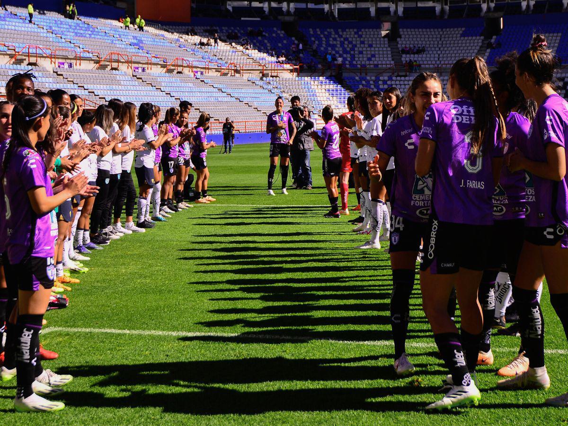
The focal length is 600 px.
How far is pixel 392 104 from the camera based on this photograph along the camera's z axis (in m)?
7.40

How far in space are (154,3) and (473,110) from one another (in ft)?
184

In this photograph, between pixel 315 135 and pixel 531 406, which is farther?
pixel 315 135

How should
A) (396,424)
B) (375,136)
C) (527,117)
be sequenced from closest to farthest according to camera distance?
(396,424) < (527,117) < (375,136)

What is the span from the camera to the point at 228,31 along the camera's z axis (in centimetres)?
5812

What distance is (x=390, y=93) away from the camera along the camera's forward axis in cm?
745

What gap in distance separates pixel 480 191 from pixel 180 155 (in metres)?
10.4

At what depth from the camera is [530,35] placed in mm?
54125

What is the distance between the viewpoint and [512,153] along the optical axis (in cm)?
404

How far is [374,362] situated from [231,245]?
213 inches

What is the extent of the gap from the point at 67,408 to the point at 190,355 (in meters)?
1.15

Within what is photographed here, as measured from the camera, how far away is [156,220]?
12.3 m

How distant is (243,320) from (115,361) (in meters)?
1.45

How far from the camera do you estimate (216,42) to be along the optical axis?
173 ft

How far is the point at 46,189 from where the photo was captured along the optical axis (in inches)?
159

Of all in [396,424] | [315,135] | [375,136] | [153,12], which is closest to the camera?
[396,424]

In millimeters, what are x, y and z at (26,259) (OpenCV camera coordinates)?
(-1701, 305, 3971)

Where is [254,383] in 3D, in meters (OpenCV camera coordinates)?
(-0.21, 1.24, 4.36)

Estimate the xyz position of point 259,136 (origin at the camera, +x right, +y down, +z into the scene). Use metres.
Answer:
(-1.73, -5.36, 41.91)

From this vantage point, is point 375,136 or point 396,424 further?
point 375,136

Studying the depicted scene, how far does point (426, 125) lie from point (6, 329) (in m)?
3.39

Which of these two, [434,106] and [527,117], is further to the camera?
[527,117]

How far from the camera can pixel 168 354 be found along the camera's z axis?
4973mm
